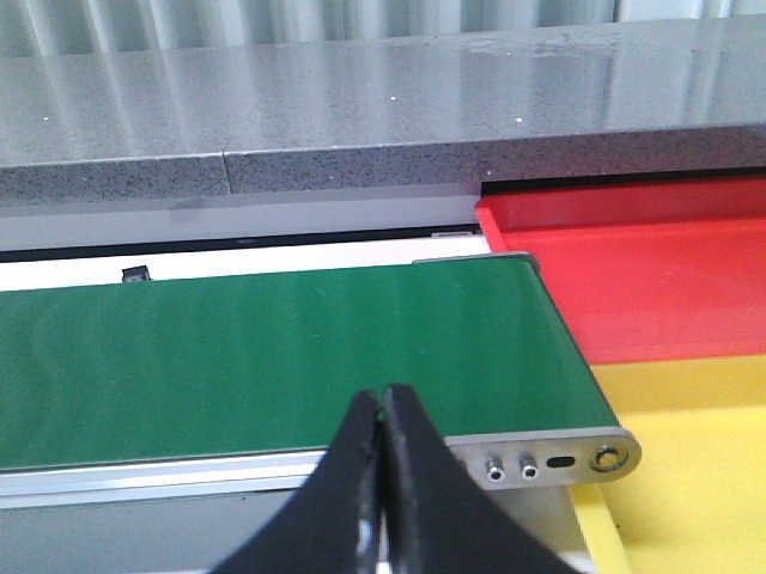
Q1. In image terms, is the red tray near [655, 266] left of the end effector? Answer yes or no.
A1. no

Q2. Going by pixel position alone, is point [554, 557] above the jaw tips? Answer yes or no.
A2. no

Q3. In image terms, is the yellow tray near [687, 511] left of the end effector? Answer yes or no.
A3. no

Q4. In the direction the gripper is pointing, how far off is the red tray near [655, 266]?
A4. approx. 35.7cm

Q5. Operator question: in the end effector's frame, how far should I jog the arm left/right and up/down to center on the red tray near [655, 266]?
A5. 21.8cm to the right, then 9.3cm down

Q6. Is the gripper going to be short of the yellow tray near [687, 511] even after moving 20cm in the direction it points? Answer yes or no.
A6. no

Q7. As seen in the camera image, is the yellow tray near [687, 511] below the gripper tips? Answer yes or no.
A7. yes

